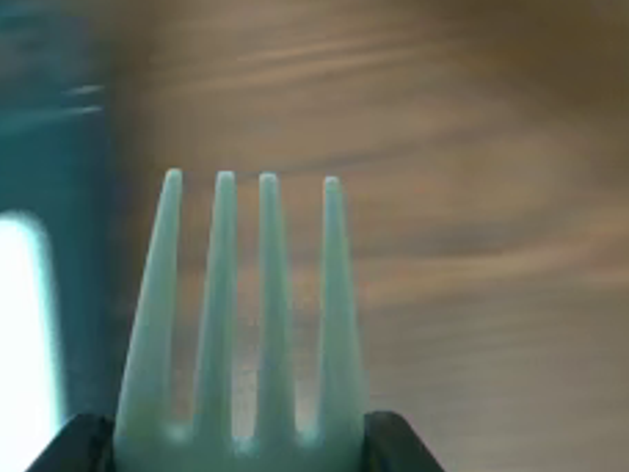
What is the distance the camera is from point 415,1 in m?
0.29

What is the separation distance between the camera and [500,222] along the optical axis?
11.42 inches

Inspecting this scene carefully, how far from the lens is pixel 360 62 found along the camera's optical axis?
0.29 m

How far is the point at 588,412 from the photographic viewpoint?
286 millimetres

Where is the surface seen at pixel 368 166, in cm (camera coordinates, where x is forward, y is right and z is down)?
(29.2, 1.7, -2.3)

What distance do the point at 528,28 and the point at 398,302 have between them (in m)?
0.10

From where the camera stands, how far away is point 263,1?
0.973 ft

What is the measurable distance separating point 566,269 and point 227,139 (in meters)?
0.12

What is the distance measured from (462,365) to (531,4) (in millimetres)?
118

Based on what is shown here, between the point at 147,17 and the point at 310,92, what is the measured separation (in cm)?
6.2

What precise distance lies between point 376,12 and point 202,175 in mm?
79

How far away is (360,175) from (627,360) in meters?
0.10

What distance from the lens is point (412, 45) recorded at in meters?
0.29

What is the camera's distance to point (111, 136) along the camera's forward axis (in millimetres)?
293

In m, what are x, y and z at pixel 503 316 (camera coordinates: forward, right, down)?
(0.288, 0.058, 0.024)

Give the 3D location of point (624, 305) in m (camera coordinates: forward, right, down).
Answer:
(0.287, 0.094, 0.020)

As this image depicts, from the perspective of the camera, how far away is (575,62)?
292 millimetres

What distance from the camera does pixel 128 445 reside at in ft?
0.29
